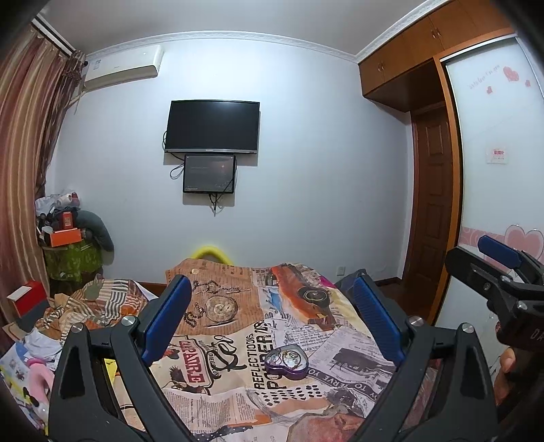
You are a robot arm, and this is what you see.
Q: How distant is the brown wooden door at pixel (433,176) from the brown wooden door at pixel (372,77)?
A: 45.3 in
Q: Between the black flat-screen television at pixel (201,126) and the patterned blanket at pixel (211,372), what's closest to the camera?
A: the patterned blanket
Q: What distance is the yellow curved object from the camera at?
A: 63.0 in
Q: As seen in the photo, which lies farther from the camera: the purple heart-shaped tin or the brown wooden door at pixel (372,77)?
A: the brown wooden door
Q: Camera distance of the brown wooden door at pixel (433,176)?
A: 62.9 in
